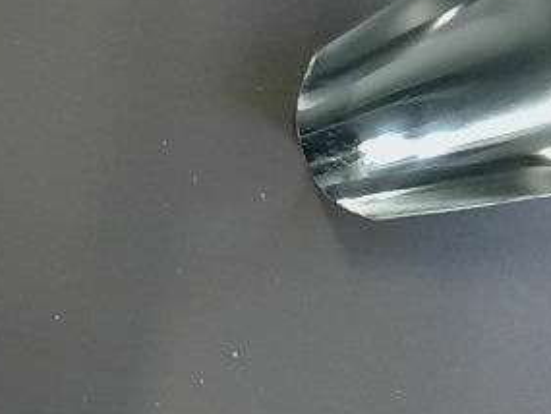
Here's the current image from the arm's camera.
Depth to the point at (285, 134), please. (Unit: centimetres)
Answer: 35.2cm.
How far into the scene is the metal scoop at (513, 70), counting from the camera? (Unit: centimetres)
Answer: Somewhere near 33.6cm.
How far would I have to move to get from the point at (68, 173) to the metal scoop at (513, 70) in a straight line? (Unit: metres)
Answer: I'd say 0.172m.
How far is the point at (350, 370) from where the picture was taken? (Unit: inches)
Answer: Depth: 13.6in.
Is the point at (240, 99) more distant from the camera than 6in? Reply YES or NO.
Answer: YES
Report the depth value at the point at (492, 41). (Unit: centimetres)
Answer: Maybe 33.6cm.
